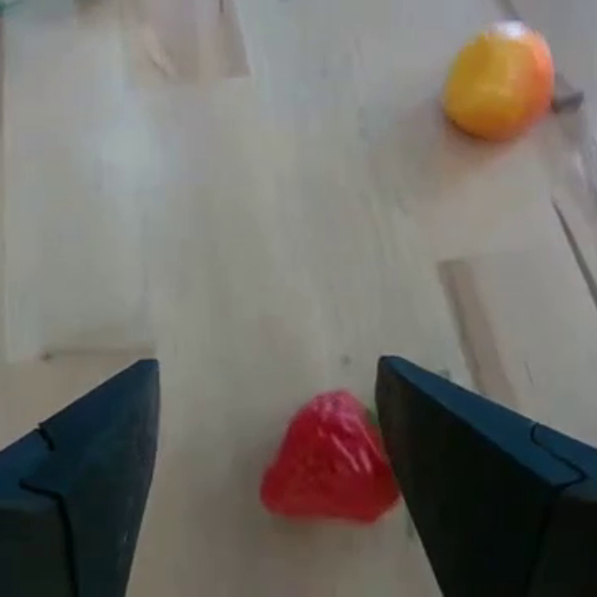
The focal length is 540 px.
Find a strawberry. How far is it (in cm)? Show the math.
Position in the image: (332, 460)
Endpoints: (328, 520), (336, 392)
Span in pixels = sqrt((336 - 328)^2 + (520 - 392)^2) = 128 px
Physical span ≈ 2.9 cm
Distance from the camera = focal length * physical span / span in pixels = 540 * 2.9 / 128 = 12.2 cm
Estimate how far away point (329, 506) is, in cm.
12.4
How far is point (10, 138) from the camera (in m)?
0.18
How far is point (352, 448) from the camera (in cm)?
12.2
